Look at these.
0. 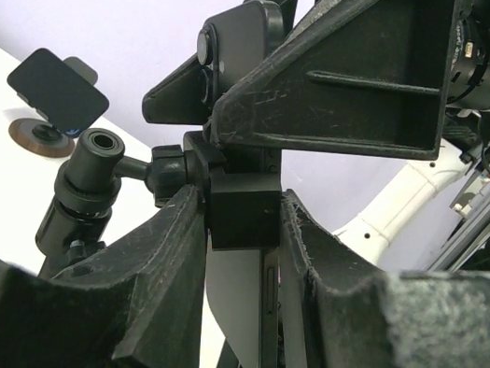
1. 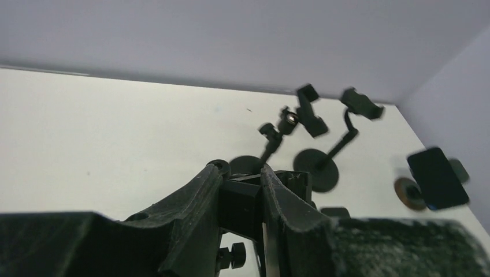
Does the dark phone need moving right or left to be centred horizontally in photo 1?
left
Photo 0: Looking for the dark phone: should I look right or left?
left
